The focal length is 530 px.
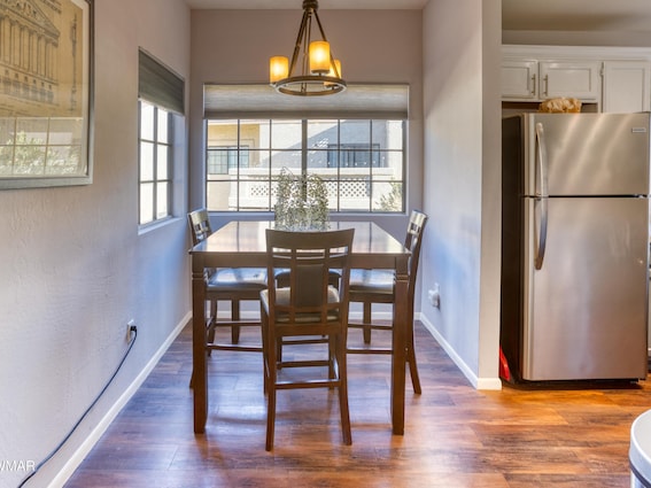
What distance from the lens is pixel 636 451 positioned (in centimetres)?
59

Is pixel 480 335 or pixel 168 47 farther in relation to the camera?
pixel 168 47

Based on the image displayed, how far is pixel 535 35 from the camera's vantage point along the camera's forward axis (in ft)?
14.3

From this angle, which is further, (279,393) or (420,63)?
(420,63)

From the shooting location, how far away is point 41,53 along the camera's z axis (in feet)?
5.76

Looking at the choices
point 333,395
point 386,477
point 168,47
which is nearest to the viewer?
point 386,477

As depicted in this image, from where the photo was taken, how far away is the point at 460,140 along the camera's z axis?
3481mm

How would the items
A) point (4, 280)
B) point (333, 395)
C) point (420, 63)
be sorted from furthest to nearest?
point (420, 63) → point (333, 395) → point (4, 280)

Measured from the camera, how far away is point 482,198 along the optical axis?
3.08 metres

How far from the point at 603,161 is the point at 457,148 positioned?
2.96 feet

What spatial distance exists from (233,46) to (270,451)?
3.45 meters

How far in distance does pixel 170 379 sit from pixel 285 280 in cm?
92

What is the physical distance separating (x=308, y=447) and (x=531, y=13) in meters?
3.46

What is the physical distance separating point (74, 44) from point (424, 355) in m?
2.87

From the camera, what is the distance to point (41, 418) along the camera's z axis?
1852 millimetres

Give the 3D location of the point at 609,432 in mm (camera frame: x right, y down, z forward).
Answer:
(1371, 911, 2580)

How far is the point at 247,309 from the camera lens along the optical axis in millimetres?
4763

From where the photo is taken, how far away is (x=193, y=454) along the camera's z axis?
7.54ft

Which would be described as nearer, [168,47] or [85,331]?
[85,331]

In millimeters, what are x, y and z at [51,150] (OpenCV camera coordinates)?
(-974, -330, 1837)

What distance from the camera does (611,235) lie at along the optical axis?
10.0ft

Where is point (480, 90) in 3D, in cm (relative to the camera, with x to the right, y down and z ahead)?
(89, -88, 304)

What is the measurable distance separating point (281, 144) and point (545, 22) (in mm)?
2355
